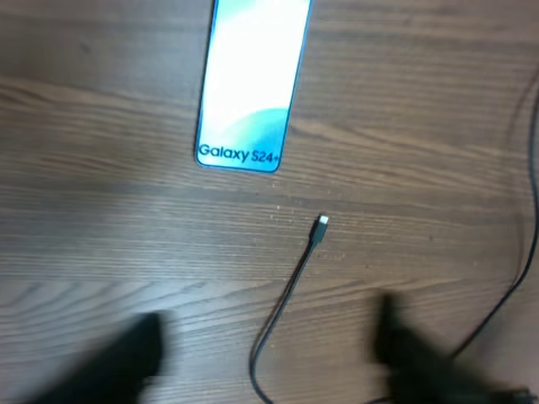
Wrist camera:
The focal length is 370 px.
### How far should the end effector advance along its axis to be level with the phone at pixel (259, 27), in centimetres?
Roughly 24.2 cm ahead of the tips.

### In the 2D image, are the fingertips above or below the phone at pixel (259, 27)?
The fingertips appear below the phone at pixel (259, 27) in the 2D image.

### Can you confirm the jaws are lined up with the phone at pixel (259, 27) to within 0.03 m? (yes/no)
no

